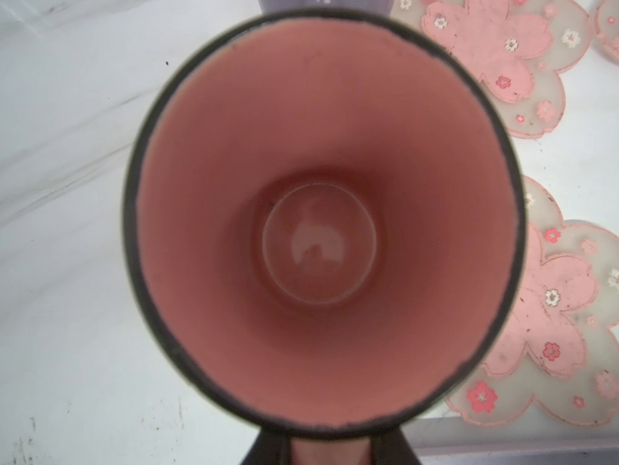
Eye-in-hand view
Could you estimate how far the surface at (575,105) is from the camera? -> 17.7 centimetres.
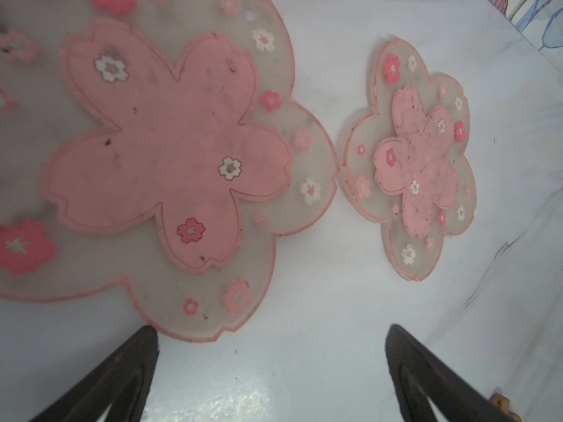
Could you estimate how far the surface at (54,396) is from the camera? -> 8.2 centimetres.
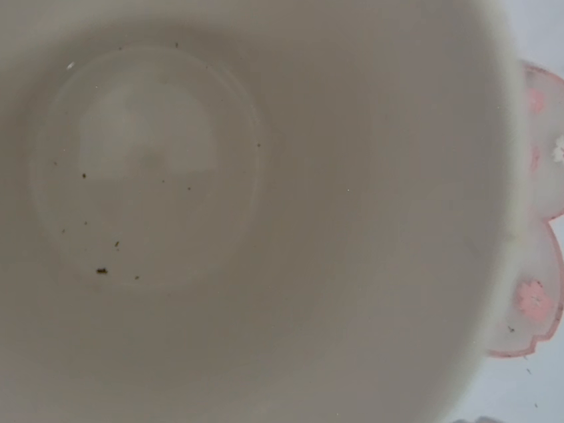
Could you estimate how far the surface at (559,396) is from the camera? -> 23.1 centimetres.
